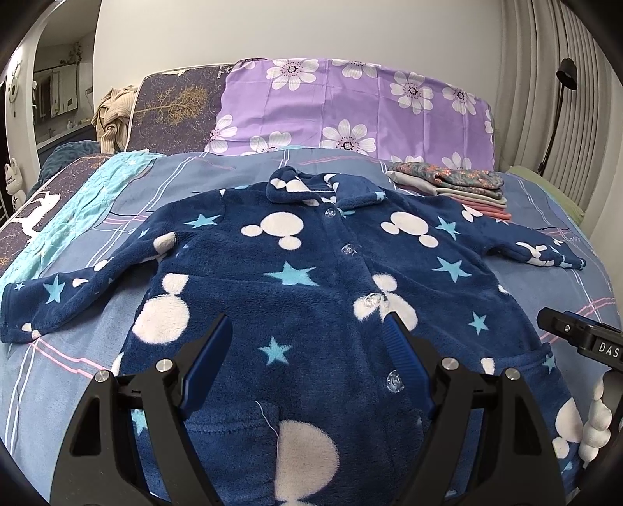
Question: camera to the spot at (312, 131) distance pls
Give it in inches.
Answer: 36.9 in.

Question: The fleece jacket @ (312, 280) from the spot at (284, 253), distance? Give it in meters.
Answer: 0.057 m.

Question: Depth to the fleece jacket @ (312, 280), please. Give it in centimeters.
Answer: 24.7 cm.

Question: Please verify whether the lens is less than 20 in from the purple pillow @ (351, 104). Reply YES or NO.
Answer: NO.

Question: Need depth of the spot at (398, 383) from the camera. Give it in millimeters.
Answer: 146 mm.

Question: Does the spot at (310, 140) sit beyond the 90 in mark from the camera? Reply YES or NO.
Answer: NO.

